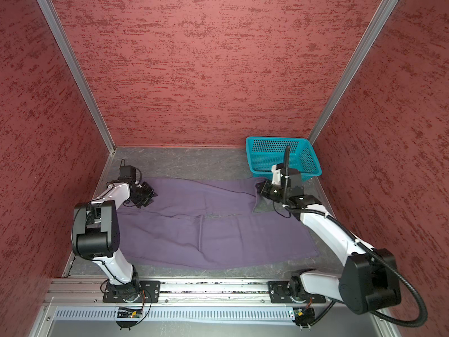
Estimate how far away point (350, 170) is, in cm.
91.7
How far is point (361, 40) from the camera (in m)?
0.816
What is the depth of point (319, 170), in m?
1.006
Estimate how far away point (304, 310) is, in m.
0.726
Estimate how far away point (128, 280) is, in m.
0.631
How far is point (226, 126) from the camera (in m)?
1.148
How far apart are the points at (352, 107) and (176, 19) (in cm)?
83.2
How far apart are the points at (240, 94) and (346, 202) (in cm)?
70.6
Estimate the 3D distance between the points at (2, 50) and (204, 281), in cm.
99.1
